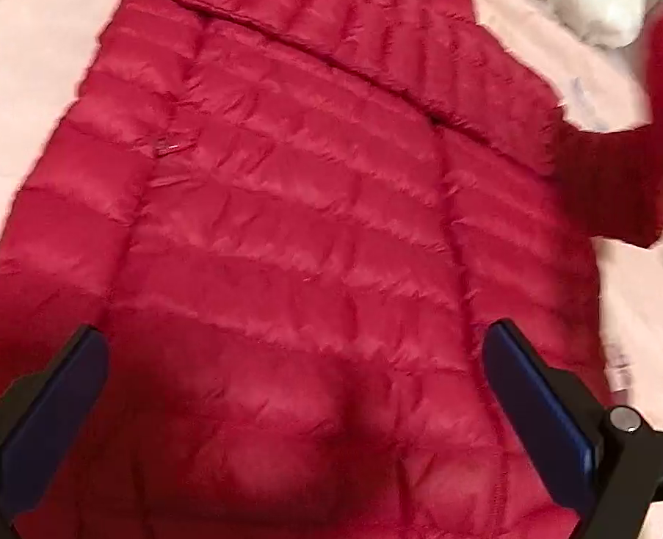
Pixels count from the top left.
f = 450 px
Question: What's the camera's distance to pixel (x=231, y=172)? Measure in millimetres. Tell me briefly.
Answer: 195 mm.

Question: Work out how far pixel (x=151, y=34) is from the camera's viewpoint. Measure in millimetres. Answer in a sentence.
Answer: It's roughly 202 mm from the lens.

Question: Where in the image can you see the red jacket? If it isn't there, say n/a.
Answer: (x=273, y=190)

